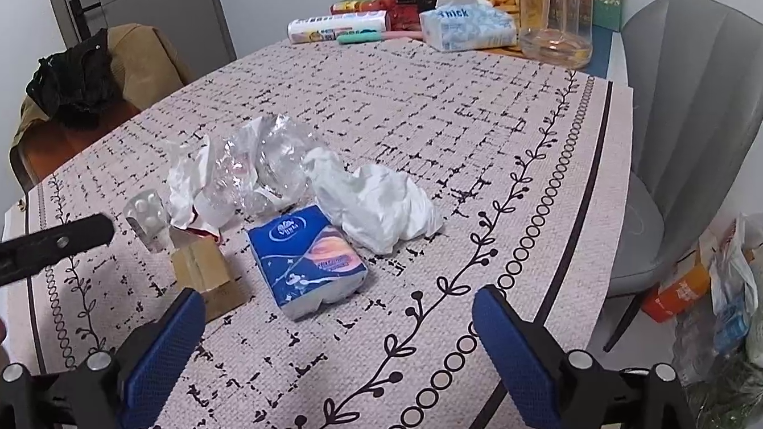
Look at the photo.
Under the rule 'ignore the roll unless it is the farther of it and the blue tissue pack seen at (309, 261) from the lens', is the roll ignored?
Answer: no
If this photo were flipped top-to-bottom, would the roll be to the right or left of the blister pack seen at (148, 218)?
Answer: right
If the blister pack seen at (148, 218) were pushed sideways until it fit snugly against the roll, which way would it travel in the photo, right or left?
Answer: right
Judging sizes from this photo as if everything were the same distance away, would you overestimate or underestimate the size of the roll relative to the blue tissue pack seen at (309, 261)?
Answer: underestimate
